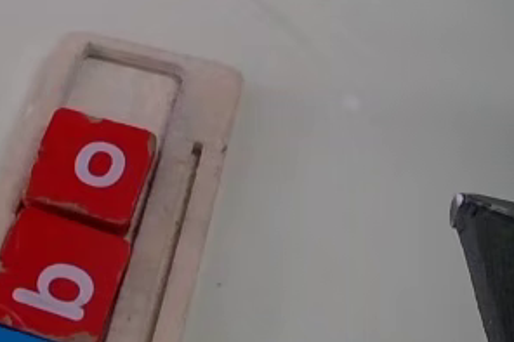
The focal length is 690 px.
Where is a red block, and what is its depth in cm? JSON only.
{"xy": [59, 269], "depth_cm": 16.9}
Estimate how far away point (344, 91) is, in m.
0.221
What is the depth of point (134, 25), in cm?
22.8
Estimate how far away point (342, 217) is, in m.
0.196
